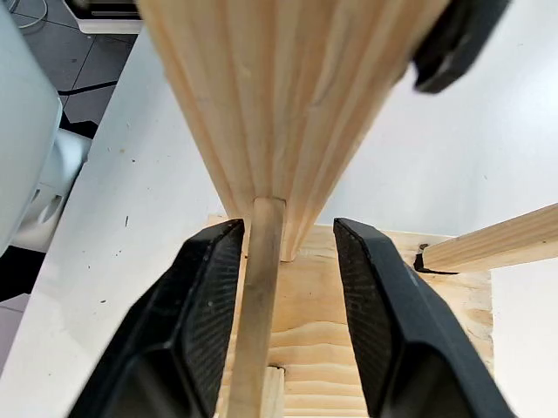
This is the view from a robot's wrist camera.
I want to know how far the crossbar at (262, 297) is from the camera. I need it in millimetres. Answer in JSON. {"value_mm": 92}
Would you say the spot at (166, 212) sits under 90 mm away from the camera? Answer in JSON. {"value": false}
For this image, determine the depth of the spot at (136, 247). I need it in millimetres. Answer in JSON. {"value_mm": 220}
